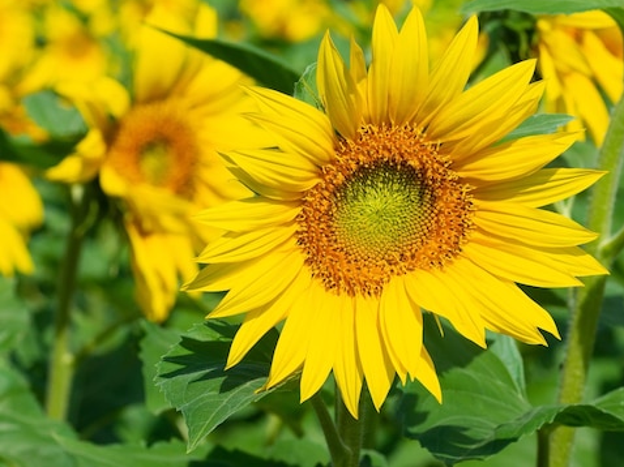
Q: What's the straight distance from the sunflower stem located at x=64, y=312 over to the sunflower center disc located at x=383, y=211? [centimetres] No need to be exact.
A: About 42cm
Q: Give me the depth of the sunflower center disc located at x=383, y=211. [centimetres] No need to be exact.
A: About 87cm
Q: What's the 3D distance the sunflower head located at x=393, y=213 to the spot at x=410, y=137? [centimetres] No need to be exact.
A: About 5cm
